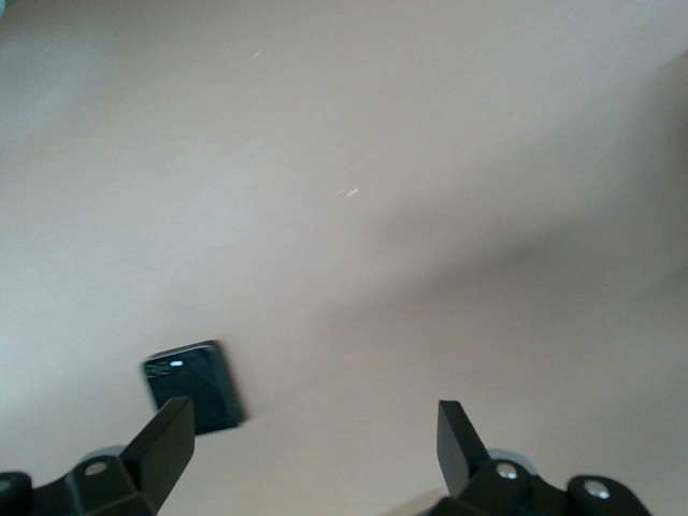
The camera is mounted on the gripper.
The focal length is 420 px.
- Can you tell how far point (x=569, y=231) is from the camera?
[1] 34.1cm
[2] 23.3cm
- 1
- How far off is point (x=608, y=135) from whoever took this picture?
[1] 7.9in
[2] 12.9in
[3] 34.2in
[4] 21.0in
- 2
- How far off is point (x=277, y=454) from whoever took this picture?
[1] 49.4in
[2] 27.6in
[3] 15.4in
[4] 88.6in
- 3
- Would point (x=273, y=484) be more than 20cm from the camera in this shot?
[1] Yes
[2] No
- 1
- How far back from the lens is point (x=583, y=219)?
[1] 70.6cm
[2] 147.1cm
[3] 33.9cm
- 3
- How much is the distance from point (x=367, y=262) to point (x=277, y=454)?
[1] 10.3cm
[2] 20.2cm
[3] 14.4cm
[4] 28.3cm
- 2
